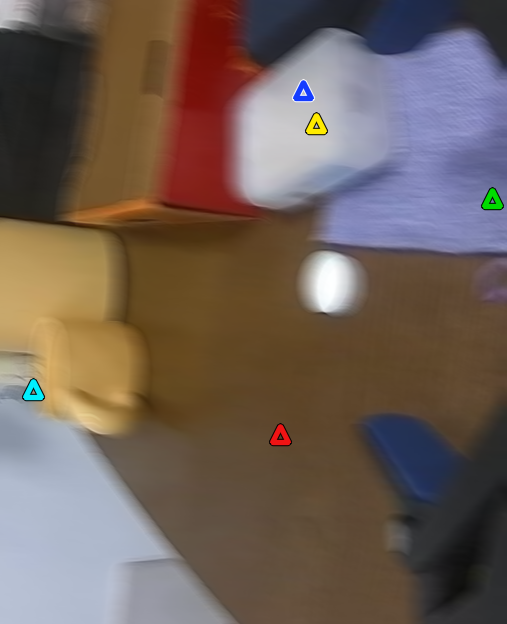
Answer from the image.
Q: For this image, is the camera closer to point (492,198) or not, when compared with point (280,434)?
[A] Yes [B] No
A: [A]
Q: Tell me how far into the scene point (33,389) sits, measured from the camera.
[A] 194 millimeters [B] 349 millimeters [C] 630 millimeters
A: [C]
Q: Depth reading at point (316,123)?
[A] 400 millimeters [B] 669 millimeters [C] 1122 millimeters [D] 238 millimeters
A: [D]
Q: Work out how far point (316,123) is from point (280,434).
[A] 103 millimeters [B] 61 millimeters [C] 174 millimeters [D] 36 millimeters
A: [C]
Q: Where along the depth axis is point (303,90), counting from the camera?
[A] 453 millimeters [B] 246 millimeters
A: [B]
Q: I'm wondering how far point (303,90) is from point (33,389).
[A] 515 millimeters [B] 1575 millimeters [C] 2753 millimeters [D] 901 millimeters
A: [A]
